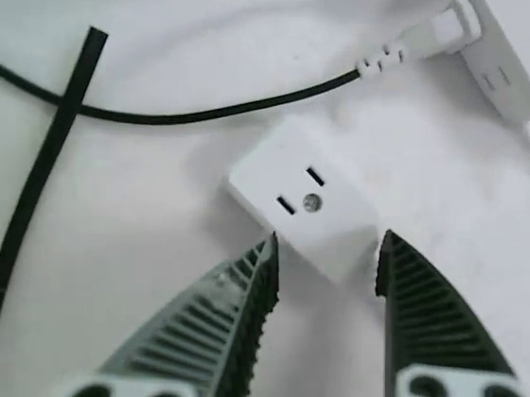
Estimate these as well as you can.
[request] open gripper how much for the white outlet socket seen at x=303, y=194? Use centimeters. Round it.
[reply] Roughly 3 centimetres.
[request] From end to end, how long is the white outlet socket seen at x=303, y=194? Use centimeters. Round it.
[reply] Roughly 5 centimetres.
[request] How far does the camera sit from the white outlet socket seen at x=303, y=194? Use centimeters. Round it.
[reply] Roughly 13 centimetres.
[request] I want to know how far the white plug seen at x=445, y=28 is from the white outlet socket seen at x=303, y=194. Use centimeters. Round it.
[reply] Roughly 8 centimetres.
